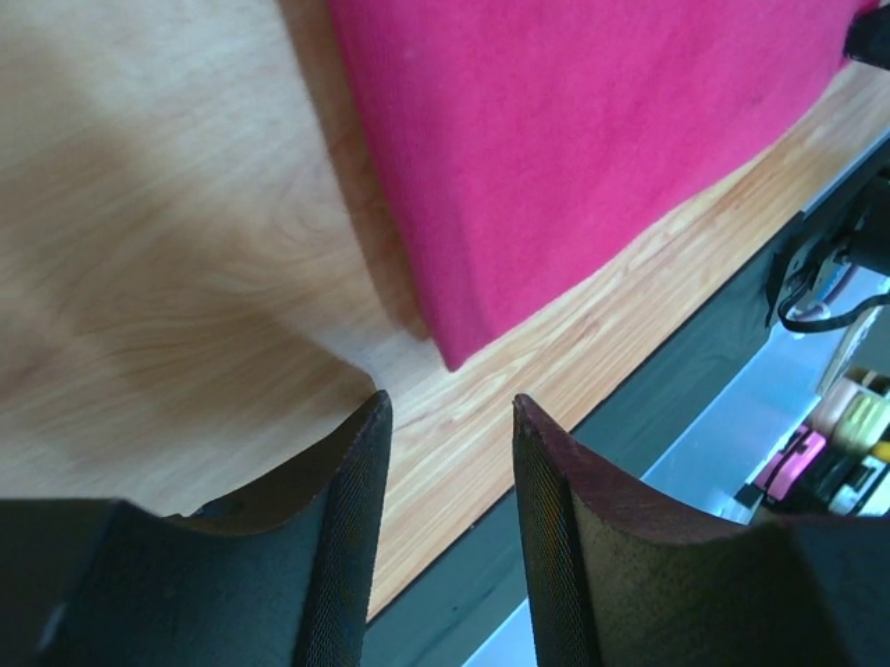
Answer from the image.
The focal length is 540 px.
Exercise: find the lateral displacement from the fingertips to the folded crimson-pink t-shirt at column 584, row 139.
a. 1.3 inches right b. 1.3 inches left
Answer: a
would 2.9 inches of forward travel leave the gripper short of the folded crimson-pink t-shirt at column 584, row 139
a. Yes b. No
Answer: b
